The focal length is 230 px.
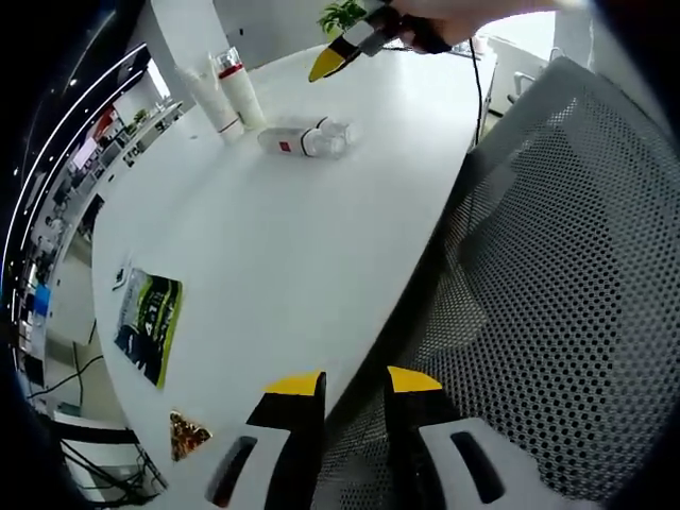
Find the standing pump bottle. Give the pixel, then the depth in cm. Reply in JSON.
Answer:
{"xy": [242, 94], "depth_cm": 25.1}

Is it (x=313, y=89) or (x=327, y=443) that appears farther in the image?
(x=313, y=89)

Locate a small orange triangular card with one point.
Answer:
(188, 435)

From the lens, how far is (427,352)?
14.1 centimetres

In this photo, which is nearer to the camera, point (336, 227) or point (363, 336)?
point (363, 336)

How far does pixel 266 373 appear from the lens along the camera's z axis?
140 millimetres

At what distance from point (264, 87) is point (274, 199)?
55.3cm

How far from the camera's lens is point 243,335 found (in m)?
0.155

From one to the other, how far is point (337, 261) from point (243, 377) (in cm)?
11.5

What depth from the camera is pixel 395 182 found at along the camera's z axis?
198mm

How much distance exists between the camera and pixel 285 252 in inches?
7.14

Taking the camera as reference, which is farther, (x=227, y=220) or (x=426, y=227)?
(x=227, y=220)

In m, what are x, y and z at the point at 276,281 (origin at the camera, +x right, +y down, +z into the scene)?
(-0.059, 0.010, 0.171)

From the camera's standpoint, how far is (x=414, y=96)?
291mm

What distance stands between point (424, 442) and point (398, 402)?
2.5 cm

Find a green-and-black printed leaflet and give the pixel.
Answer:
[149, 324]

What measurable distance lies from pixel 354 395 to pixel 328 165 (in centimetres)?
21.7

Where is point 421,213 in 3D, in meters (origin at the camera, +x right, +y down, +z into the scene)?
(0.059, -0.046, 0.179)

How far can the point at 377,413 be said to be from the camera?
12.6cm

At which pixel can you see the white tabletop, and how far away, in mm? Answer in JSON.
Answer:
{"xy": [287, 266], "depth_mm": 175}

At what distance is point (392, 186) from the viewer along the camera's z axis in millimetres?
196
